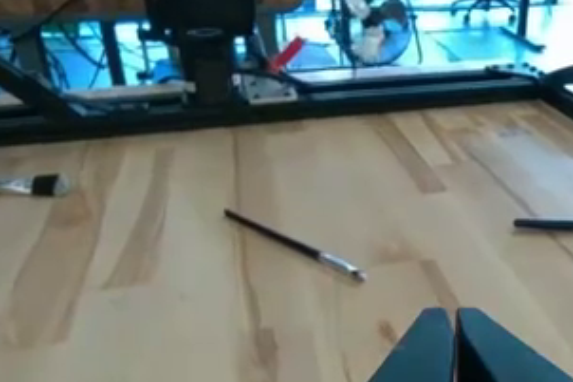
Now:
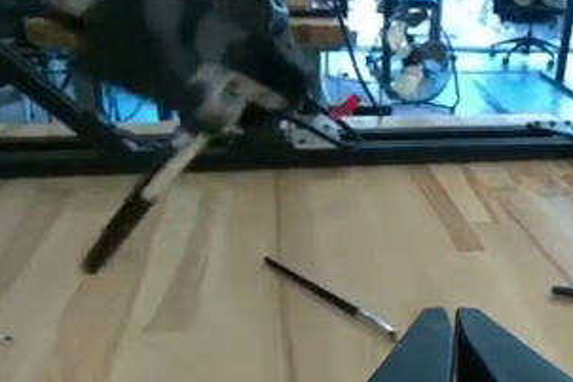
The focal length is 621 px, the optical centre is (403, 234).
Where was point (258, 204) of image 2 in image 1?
[216, 160]
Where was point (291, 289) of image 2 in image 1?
[251, 239]
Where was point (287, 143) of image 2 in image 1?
[242, 99]
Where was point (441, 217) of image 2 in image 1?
[401, 162]
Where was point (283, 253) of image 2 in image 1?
[243, 205]
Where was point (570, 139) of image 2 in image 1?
[528, 80]
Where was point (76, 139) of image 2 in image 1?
[22, 107]
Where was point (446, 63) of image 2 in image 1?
[407, 23]
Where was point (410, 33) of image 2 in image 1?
out of view
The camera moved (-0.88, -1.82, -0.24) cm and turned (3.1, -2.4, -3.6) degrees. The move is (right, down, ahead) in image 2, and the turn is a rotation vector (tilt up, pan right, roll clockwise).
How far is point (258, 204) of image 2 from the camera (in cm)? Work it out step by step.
In image 1: (216, 160)
Lens distortion: small
Corrected for the turn = (216, 160) rotated by (-3.1, 2.4, 3.6) degrees = (249, 184)
Parallax in y = 184 - 204 = -20 px
Pixels from centre = 184 - 234 = -50 px
Depth = (focal length * move down - pixels from centre * move ahead) / parallax = (621 * (-1.82) - (-50) * (-0.24)) / (-20) = (-1130.22 - 12) / (-20) = -1142.22 / (-20) = 57.1 cm
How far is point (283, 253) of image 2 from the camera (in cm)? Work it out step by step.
In image 1: (243, 205)
Lens distortion: small
Corrected for the turn = (243, 205) rotated by (-3.1, 2.4, 3.6) degrees = (272, 230)
Parallax in y = 230 - 253 = -23 px
Pixels from centre = 230 - 234 = -4 px
Depth = (focal length * move down - pixels from centre * move ahead) / parallax = (621 * (-1.82) - (-4) * (-0.24)) / (-23) = (-1130.22 - 0.96) / (-23) = -1131.18 / (-23) = 49.2 cm
